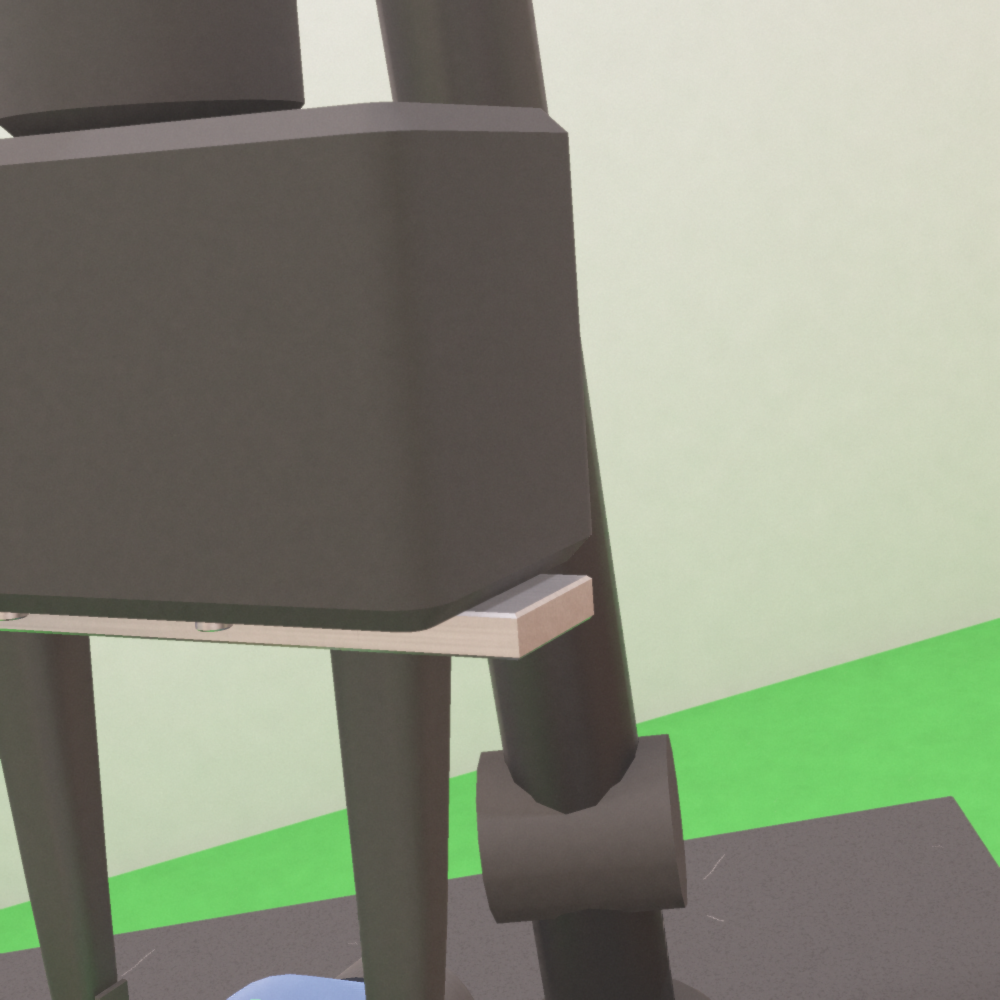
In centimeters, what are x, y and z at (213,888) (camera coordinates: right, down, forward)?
(-42.0, 56.9, 264.8)

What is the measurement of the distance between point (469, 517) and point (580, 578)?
0.03 m

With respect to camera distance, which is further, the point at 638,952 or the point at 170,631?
the point at 638,952

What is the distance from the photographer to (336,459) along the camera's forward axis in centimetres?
21.4

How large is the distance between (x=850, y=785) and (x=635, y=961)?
194.9cm

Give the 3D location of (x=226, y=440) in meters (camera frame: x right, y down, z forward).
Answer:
(-0.033, -0.007, 0.221)

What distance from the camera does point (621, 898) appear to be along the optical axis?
746 mm

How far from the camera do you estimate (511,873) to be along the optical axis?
2.440 ft

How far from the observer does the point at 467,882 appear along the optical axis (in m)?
1.02

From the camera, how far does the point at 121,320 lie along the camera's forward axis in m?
0.23

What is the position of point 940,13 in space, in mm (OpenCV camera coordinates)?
(689, -760, 2825)

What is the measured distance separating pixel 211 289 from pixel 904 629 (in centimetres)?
296.6

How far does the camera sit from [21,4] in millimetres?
230

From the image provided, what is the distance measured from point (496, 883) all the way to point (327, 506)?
0.55 m

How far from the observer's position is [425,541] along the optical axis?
8.41 inches

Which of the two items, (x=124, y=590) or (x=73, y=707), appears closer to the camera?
(x=124, y=590)

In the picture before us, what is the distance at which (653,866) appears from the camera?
736 mm

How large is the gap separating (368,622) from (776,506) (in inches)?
108.89

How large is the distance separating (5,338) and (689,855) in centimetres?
82.6

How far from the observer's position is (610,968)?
764 mm

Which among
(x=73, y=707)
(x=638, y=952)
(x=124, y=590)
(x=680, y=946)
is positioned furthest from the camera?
(x=680, y=946)

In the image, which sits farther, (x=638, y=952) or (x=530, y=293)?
(x=638, y=952)

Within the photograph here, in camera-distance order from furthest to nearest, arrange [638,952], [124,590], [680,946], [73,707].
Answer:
[680,946] > [638,952] > [73,707] > [124,590]
